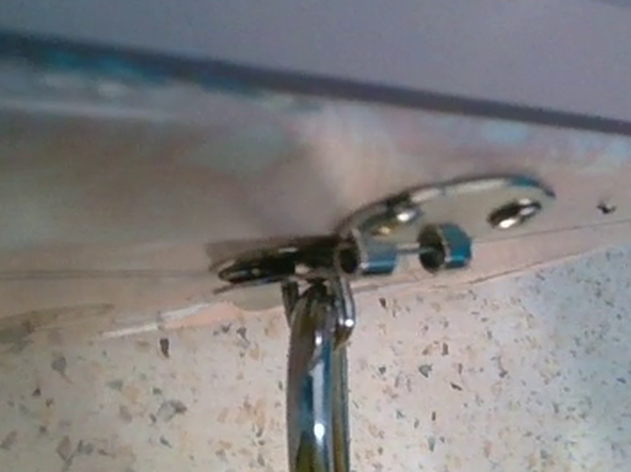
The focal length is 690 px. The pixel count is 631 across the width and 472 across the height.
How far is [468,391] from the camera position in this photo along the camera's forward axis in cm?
18.1

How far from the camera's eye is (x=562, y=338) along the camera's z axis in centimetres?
21.5

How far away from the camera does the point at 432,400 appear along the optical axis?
0.565 feet

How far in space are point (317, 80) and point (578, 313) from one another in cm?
20.4

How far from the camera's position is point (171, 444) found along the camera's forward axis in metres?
0.126

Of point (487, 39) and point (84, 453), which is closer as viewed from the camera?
point (487, 39)

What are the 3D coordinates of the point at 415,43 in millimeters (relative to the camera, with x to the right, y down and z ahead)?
(7, -13, 48)

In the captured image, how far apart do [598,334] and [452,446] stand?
0.085 m

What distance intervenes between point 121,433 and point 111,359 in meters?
0.013

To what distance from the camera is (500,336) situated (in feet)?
0.642

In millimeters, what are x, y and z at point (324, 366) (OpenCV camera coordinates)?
(1, 13, 67)

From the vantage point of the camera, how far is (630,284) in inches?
9.85

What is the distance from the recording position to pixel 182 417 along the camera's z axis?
129mm

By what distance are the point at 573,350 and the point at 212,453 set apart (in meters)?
0.134

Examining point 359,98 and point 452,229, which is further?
point 452,229

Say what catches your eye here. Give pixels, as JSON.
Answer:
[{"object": "hasp", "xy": [375, 247]}]

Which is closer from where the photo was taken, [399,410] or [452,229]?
[452,229]

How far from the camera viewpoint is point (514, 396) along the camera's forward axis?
193 millimetres
